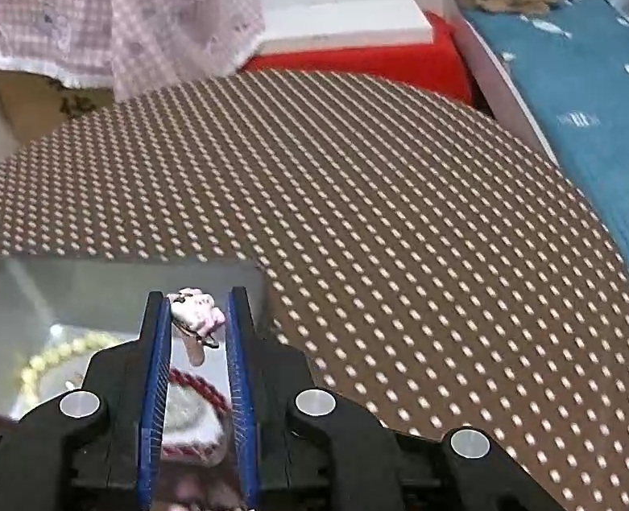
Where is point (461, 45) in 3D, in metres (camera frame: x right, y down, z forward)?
(0.499, -0.641, 1.451)

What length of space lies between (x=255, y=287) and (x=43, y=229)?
0.233 meters

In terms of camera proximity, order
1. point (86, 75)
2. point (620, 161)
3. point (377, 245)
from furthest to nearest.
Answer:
point (86, 75) > point (620, 161) > point (377, 245)

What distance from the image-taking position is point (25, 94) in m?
1.011

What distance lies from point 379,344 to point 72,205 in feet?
0.877

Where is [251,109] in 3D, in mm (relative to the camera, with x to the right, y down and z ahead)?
(-57, -136, 449)

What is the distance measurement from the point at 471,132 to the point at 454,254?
0.138 metres

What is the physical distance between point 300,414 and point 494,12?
4.922ft

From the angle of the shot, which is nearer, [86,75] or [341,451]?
[341,451]

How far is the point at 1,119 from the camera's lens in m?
1.043

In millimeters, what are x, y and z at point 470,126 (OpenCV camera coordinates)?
(137, -103, 401)

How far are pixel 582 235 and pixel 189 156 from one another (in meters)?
0.316

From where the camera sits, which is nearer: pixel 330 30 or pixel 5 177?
pixel 5 177

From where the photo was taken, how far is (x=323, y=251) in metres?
0.320

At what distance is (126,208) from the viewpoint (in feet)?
1.189

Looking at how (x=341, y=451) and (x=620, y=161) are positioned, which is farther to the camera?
(x=620, y=161)

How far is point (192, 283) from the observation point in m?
0.230

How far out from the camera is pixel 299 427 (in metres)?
0.079

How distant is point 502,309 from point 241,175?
0.220 m

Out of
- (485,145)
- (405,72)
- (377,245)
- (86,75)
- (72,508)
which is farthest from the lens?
(405,72)

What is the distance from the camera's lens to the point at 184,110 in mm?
463

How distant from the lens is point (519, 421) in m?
0.228

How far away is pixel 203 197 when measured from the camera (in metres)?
0.365
